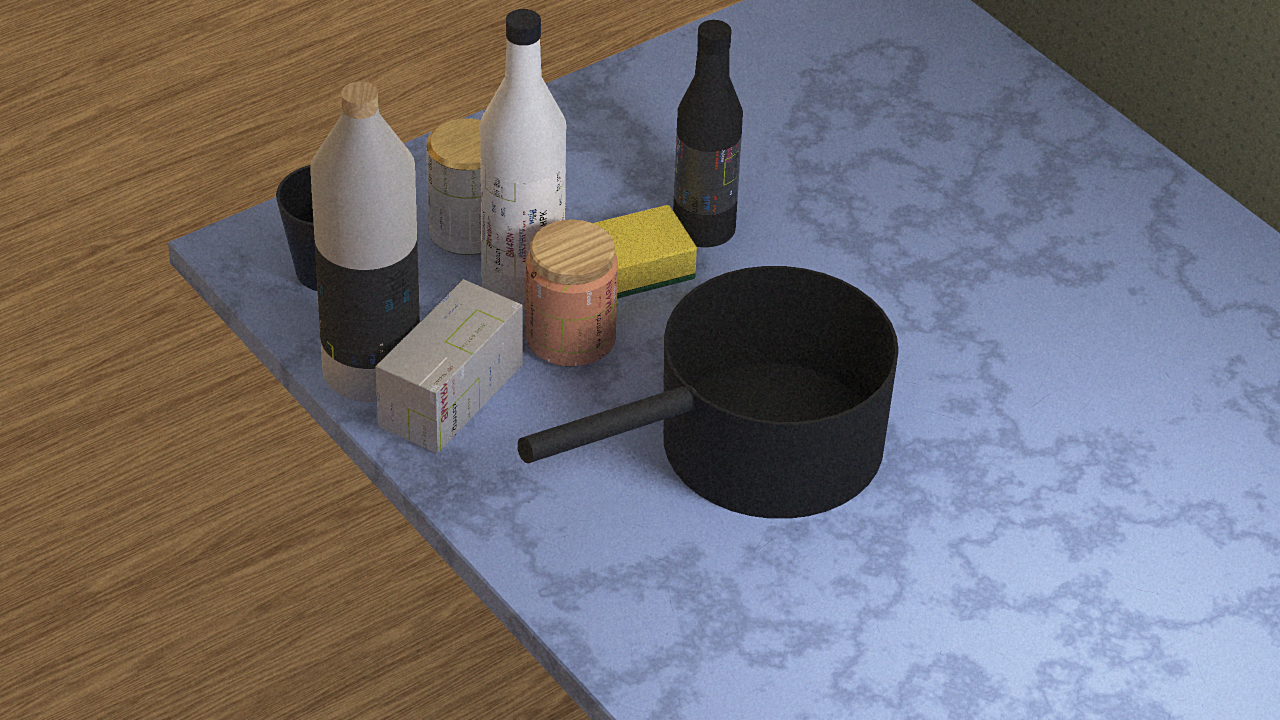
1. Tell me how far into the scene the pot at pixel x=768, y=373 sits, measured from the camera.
274 cm.
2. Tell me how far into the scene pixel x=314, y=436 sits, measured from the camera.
390 cm.
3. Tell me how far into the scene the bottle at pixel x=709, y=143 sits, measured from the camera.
279 cm.
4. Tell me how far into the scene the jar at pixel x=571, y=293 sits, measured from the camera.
268 cm.
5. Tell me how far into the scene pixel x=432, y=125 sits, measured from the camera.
437 cm.
